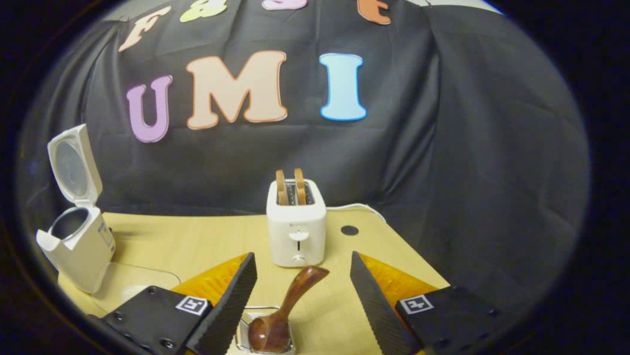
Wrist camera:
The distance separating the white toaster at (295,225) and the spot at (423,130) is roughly 26 inches.
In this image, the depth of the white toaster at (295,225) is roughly 14 inches.
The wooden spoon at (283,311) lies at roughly 7 inches from the camera.
